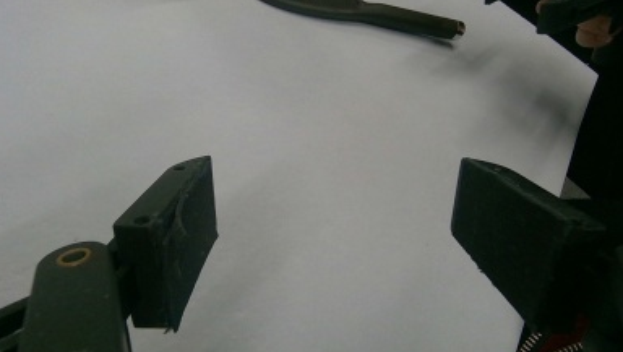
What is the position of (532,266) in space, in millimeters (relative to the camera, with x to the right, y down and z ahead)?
(48, 20, 78)

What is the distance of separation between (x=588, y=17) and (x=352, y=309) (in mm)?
261

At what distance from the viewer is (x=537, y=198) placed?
0.258ft

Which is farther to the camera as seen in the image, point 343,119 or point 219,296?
point 343,119

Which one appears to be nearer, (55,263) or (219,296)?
(55,263)

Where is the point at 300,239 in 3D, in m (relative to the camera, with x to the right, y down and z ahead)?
(-0.006, 0.032, 0.179)

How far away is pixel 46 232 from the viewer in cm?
13.5

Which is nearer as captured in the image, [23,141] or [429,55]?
[23,141]

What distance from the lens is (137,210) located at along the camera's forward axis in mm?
70

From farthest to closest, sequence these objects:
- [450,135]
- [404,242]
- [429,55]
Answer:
[429,55], [450,135], [404,242]

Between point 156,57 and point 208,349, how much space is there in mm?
166

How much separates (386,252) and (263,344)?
84mm

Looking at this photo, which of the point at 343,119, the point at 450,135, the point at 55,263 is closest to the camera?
the point at 55,263

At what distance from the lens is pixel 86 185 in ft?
0.497

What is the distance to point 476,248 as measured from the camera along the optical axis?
0.096m

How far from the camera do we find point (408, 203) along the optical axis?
222 millimetres

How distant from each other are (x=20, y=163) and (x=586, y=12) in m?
0.352

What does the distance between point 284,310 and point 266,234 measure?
3.7 centimetres

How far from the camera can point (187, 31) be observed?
0.231 m

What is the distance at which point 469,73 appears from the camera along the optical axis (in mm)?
349

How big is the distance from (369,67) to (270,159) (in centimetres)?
14.0

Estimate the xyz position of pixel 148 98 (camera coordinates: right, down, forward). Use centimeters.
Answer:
(-9.0, -4.3, 19.0)

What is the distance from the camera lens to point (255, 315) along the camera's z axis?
150mm
